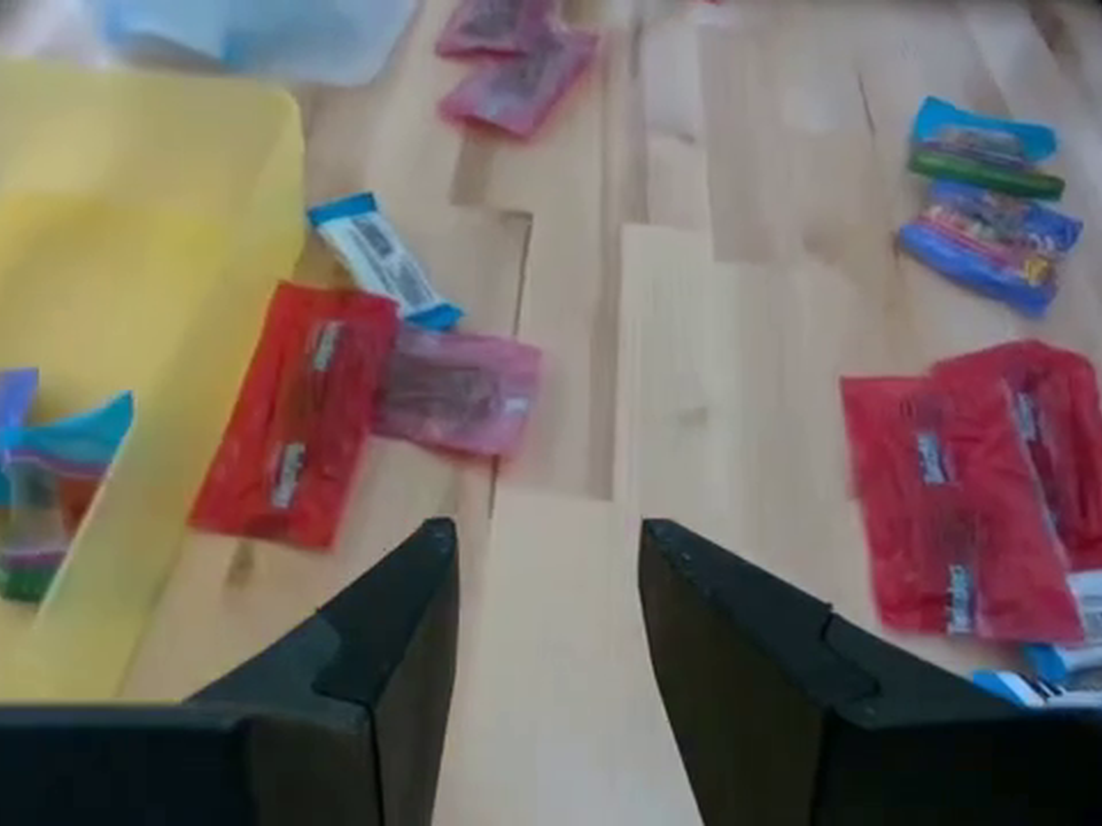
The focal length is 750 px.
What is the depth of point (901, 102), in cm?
42.6
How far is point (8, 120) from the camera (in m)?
0.334
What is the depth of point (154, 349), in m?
0.309
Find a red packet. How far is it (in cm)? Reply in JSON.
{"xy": [295, 414], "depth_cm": 27.9}
